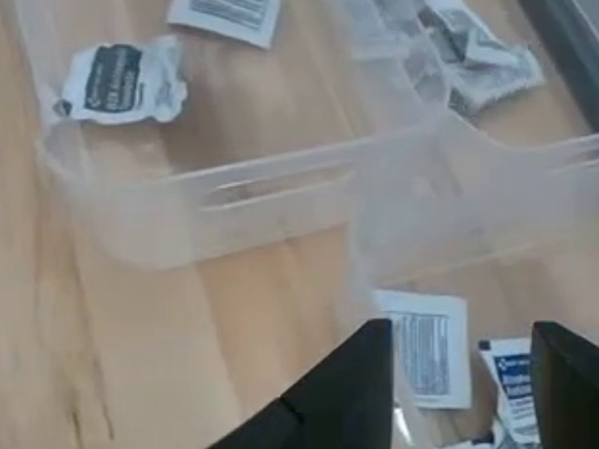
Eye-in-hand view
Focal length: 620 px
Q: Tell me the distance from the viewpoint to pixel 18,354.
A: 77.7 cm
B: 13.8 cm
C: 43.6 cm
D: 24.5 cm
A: D
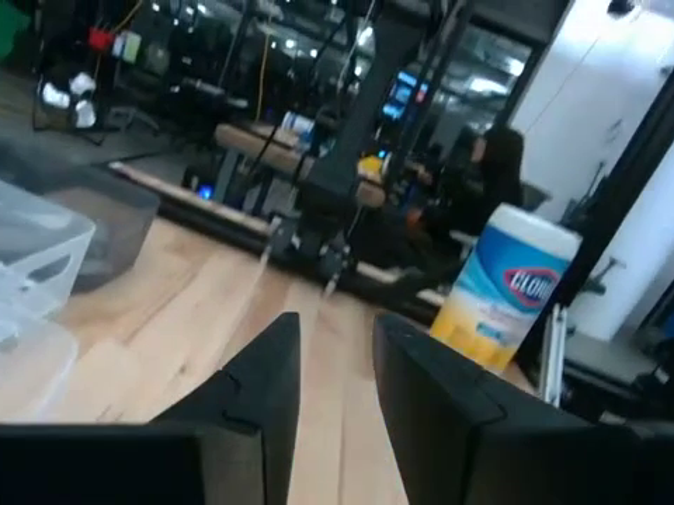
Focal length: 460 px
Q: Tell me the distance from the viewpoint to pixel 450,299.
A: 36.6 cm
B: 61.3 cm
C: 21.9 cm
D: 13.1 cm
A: B
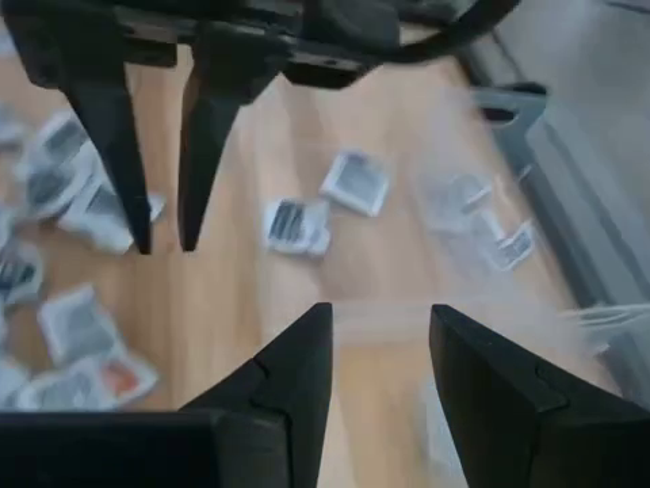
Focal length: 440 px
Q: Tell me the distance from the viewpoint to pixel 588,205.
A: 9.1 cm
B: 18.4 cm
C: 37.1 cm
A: C
